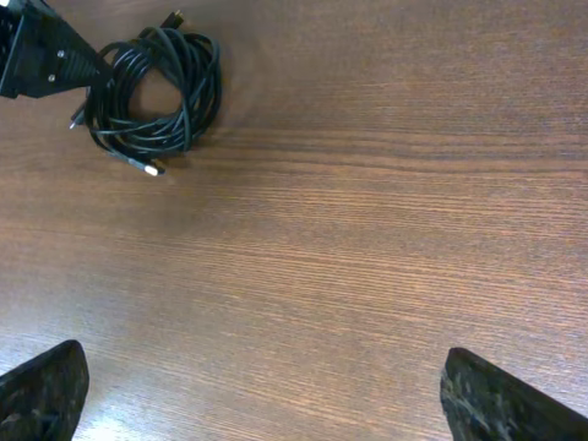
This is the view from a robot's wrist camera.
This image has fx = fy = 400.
| the surface at (63, 386) vs the surface at (121, 336) closest | surface at (63, 386) |
| depth at the surface at (58, 199) (centimetres) | 38.3 |
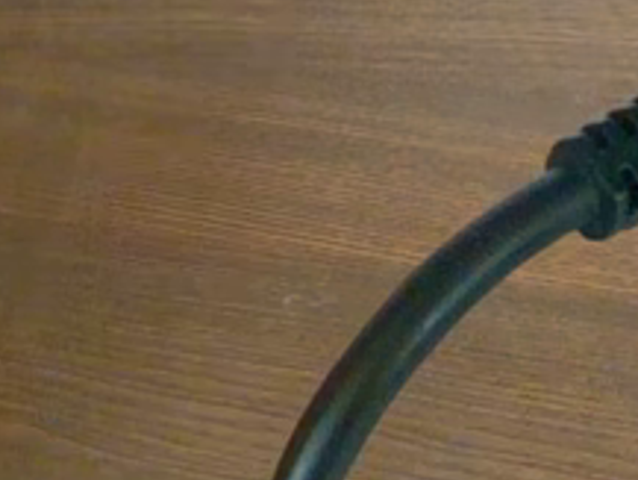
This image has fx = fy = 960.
| depth at the surface at (601, 393) (centimetres) | 39.4 |
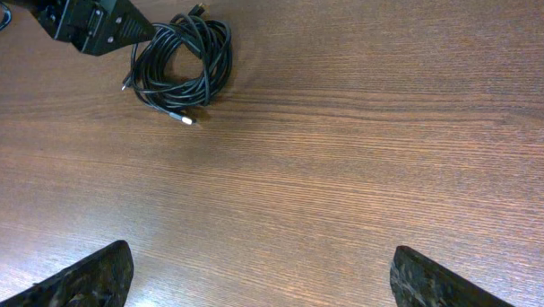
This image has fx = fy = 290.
| depth at the surface at (306, 219) (centimetres) | 29.2 |
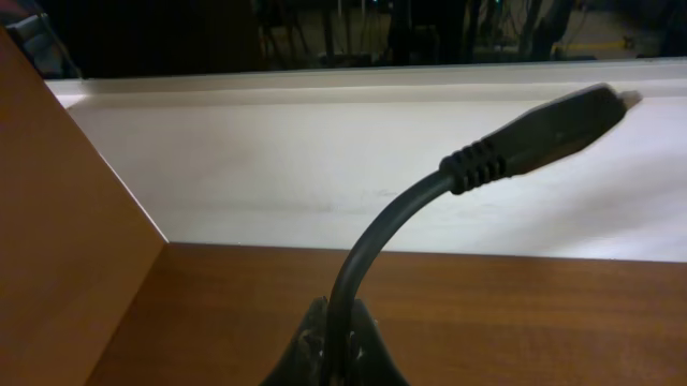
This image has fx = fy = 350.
| depth at the surface at (642, 303) (centimetres) | 62.7 |
